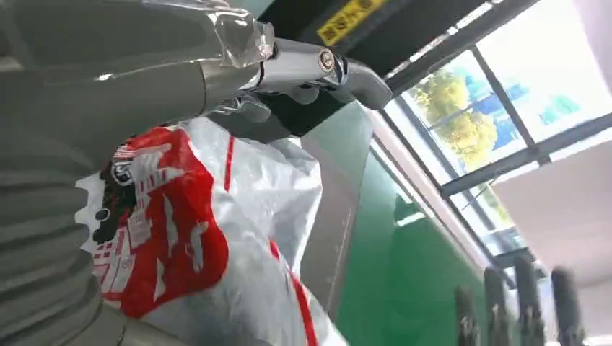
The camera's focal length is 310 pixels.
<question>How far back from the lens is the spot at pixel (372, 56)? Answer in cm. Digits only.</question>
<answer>34.3</answer>
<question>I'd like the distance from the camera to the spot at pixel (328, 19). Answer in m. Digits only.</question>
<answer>0.339</answer>
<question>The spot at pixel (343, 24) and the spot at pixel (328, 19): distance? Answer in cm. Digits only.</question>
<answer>1.8</answer>
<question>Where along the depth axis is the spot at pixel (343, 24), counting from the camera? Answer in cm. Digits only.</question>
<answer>33.7</answer>
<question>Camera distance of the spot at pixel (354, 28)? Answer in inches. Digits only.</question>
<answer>13.2</answer>
